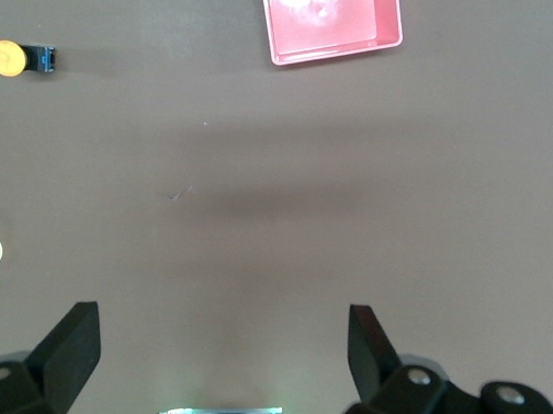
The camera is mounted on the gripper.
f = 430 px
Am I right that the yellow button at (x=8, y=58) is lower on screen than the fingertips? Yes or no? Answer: no
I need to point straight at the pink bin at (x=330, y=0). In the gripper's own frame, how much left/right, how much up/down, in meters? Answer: right by 0.105 m and up by 0.214 m
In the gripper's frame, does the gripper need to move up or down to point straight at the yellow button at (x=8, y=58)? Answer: up
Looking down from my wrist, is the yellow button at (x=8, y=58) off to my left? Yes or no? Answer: yes
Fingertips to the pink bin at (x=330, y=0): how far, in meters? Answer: 0.446 m
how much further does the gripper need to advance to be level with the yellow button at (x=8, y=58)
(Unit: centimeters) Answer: 31.4 cm
